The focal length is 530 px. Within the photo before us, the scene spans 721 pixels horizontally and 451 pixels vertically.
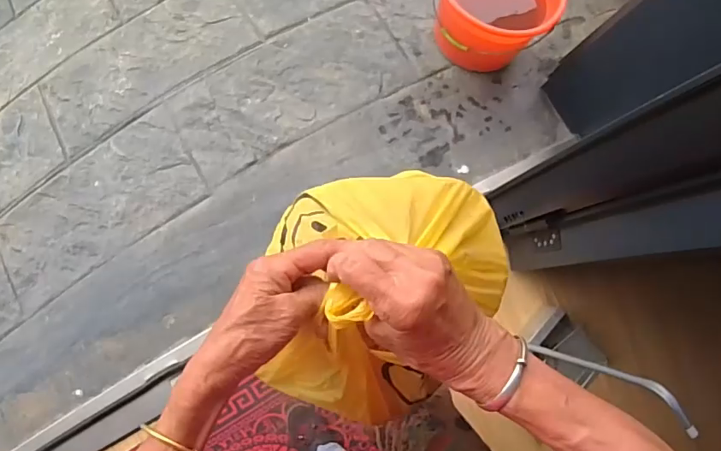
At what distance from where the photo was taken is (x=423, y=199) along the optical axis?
453mm

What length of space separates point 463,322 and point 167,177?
1099 mm

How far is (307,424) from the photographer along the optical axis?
3.767 feet

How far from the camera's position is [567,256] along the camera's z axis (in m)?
1.015

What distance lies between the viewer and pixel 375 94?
134.6 cm

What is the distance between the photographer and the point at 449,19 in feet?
3.820

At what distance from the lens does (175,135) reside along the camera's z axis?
128.6 centimetres

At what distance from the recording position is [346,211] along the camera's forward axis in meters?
0.441

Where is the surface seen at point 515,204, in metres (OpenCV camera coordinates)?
(0.308, -0.048, 1.030)

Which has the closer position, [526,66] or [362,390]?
[362,390]

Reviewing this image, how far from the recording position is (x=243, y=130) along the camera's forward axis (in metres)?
1.295

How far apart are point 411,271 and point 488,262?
16.3cm

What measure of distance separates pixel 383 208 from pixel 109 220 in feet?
3.428

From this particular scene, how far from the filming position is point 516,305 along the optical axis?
127.9cm

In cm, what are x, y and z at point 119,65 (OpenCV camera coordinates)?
(-65.7, -47.0, 131.7)

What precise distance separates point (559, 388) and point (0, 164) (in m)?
1.509

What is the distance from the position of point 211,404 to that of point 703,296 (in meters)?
1.451

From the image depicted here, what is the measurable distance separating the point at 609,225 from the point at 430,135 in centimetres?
58.2

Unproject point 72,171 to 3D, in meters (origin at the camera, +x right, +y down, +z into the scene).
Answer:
(-0.765, -0.175, 1.266)
